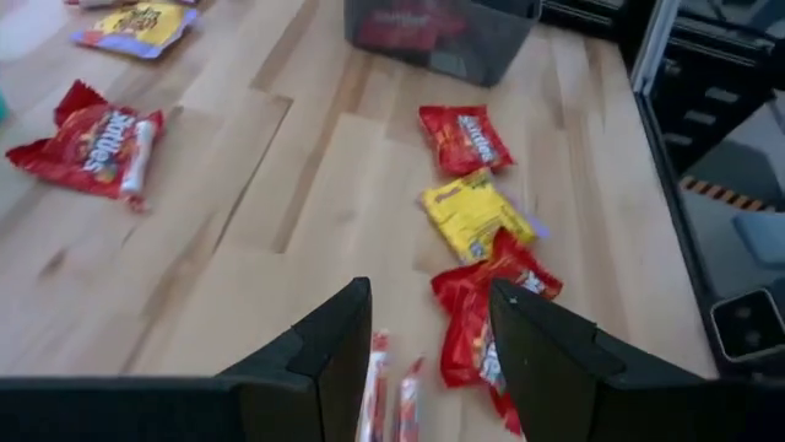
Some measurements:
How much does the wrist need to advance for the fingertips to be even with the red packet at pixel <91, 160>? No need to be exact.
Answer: 17 cm.
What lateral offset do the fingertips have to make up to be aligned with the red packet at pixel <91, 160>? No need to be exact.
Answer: Left 22 cm.
